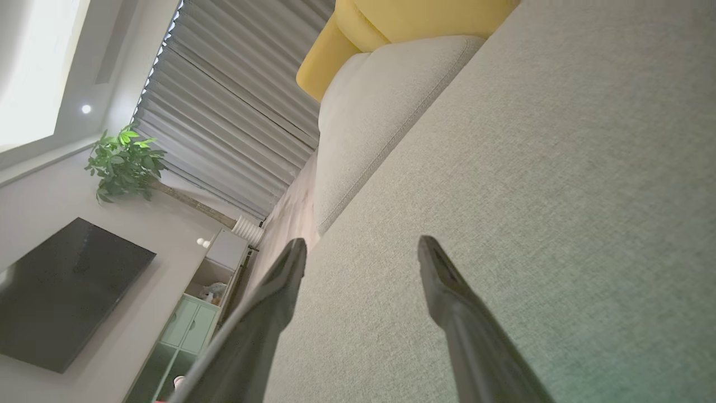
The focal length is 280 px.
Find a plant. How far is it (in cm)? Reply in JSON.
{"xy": [123, 162], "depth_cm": 276.7}
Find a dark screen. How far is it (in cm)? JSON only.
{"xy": [66, 290], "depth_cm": 193.1}
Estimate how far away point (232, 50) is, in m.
3.095
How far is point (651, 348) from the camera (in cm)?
10.2
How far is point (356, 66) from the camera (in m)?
1.683
